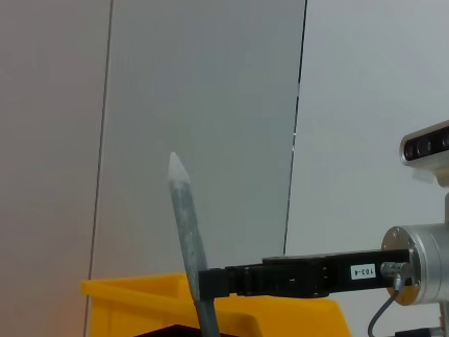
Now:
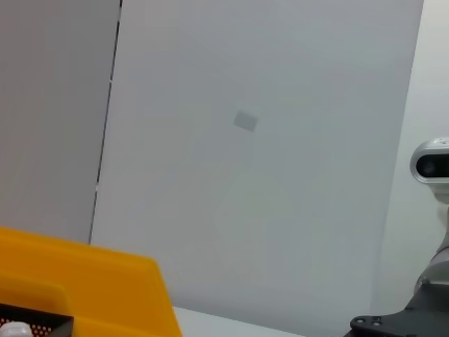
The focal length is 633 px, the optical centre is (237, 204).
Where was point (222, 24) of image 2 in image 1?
[395, 86]
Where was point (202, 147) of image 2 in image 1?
[382, 203]
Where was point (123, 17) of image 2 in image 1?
[301, 92]
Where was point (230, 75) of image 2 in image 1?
[406, 132]
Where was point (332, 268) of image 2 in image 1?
out of view
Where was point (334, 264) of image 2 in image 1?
out of view
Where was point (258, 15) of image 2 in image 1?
[430, 73]
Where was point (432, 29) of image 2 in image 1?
out of view
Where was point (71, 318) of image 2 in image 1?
out of view
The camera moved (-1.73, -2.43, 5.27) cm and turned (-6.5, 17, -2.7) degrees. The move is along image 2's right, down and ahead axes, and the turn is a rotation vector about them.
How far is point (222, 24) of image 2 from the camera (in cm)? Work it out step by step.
In image 1: (395, 86)
Lens distortion: small
Without the rotation = (395, 86) rotated by (6.5, -17, 2.7) degrees = (213, 17)
Shift in x = 213 − 222 = -9 px, too small to triangulate
Depth ≈ 85.7 cm
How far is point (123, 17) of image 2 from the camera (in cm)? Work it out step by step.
In image 1: (301, 92)
Lens distortion: small
Without the rotation = (301, 92) rotated by (6.5, -17, 2.7) degrees = (118, 12)
Shift in x = 118 − 123 = -5 px, too small to triangulate
Depth ≈ 88.5 cm
